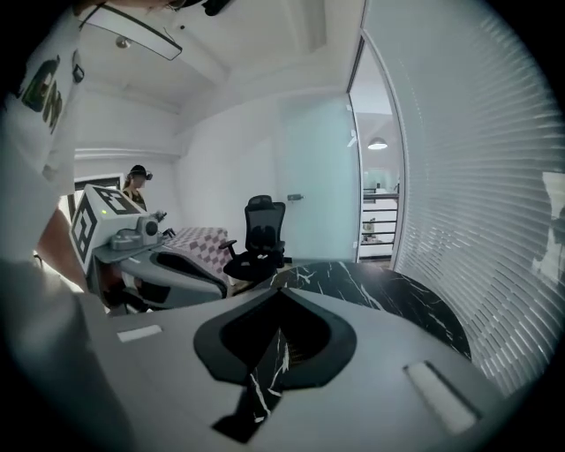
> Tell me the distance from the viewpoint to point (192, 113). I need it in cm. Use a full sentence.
The range from the camera to point (192, 113) is 182.4 centimetres.
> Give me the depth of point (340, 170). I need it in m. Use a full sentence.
Point (340, 170) has a depth from the camera of 1.469 metres.
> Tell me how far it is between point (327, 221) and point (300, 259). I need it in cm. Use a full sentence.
Measured in 3D, the distance from point (327, 221) to point (300, 259) is 67.9 centimetres.
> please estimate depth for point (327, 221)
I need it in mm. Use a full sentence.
Looking through the camera, point (327, 221) is about 1634 millimetres away.
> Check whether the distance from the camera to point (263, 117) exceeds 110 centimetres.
yes
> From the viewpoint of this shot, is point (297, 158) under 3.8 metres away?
yes
